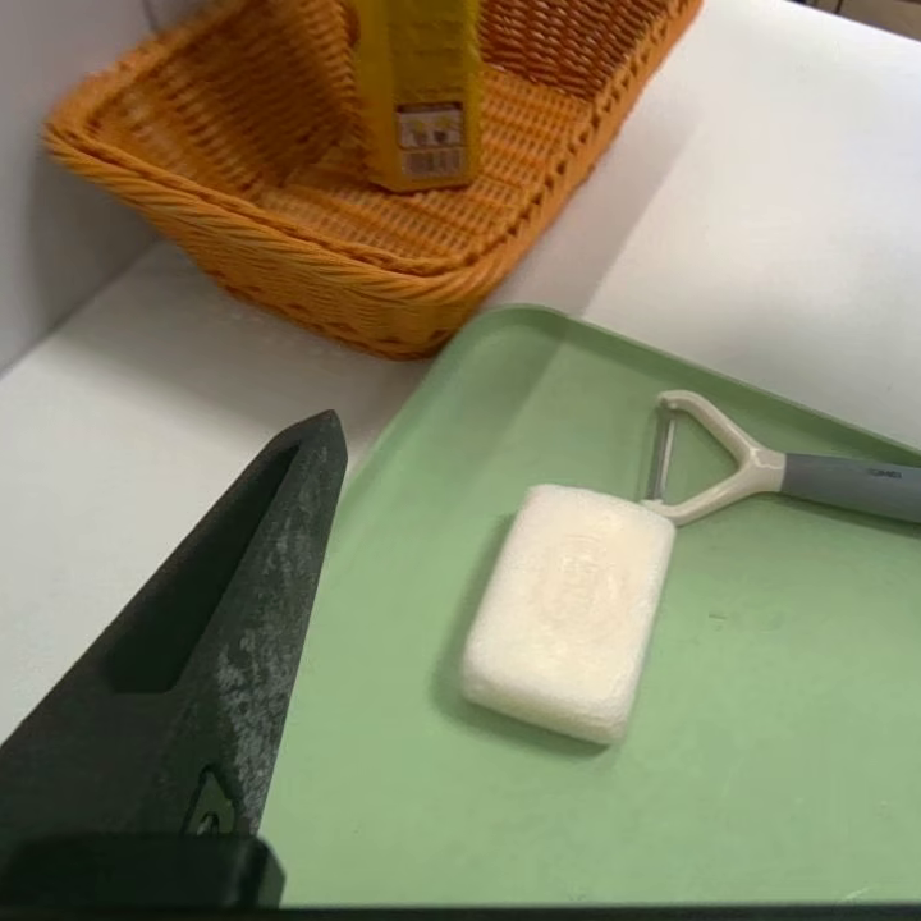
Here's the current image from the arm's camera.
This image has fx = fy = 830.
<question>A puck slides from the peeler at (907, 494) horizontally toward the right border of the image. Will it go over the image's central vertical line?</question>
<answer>No.</answer>
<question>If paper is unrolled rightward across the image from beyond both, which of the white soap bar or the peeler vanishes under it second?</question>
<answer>The peeler.</answer>
